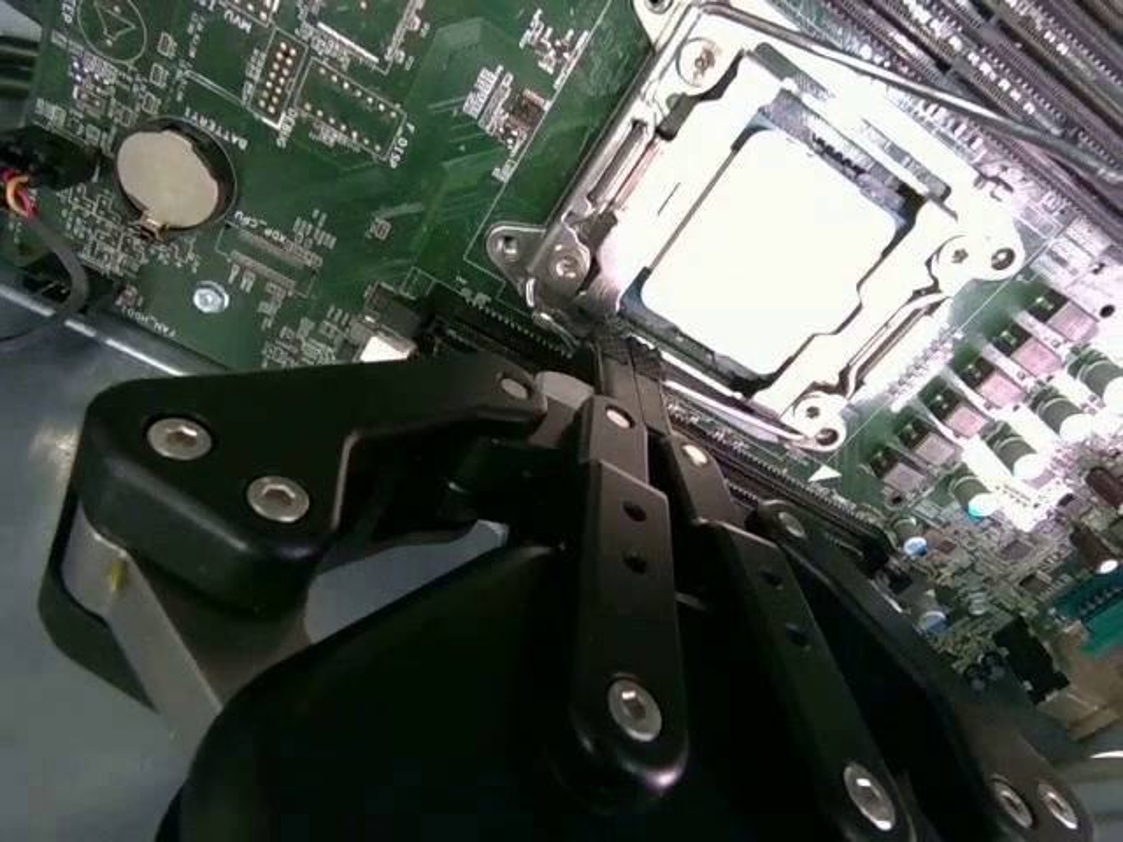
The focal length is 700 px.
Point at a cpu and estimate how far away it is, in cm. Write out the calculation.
Location: (764, 246)
Edges: (710, 346), (839, 171)
Span in the image = √((839 − 710)² + (346 − 171)²) = 217 px
Physical span ≈ 4.4 cm
Depth = focal length × physical span / span in the image = 700 × 4.4 / 217 = 14.2 cm
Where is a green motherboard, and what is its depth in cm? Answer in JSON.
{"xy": [353, 158], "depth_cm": 14.3}
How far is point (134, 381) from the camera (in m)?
0.077
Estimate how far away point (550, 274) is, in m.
0.150
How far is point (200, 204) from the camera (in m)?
0.142
